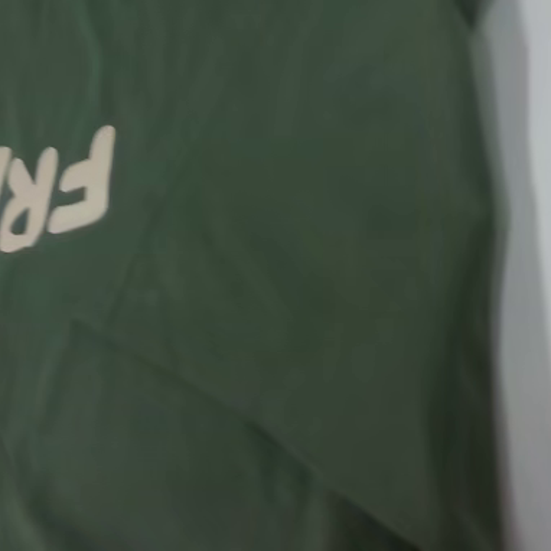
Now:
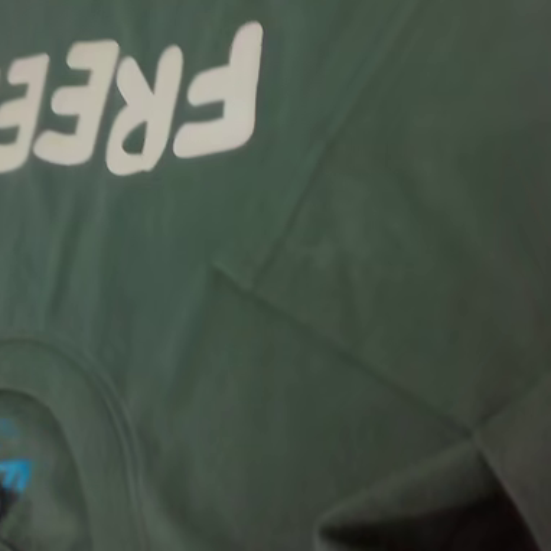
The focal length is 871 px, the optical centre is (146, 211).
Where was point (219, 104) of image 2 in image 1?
[83, 190]
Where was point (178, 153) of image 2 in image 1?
[52, 230]
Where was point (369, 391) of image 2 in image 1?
[182, 398]
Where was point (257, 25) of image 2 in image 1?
[111, 127]
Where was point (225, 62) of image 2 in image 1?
[87, 157]
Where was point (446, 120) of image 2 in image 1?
[233, 187]
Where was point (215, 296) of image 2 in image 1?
[76, 340]
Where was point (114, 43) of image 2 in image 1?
[6, 149]
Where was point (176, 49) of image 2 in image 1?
[52, 150]
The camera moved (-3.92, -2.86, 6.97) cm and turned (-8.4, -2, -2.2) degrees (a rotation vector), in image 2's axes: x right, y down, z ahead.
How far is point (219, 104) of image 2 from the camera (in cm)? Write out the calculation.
Same point in image 1: (83, 190)
Lens distortion: small
Without the rotation = (83, 190) rotated by (8.4, 2, 2.2) degrees = (116, 59)
Disparity in x = 116 - 219 = -103 px
Pixels from centre = 116 - 146 = -30 px
Depth = (focal length × move right - pixels from centre × move ahead) / disparity = (871 × (-3.92) - (-30) × 6.97) / (-103) = (-3414.32 - (-209.1)) / (-103) = -3205.22 / (-103) = 31.1 cm
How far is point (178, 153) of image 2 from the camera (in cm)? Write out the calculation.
Same point in image 1: (52, 230)
Lens distortion: small
Without the rotation = (52, 230) rotated by (8.4, 2, 2.2) degrees = (84, 99)
Disparity in x = 84 - 178 = -94 px
Pixels from centre = 84 - 146 = -62 px
Depth = (focal length × move right - pixels from centre × move ahead) / disparity = (871 × (-3.92) - (-62) × 6.97) / (-94) = (-3414.32 - (-432.14)) / (-94) = -2982.18 / (-94) = 31.7 cm
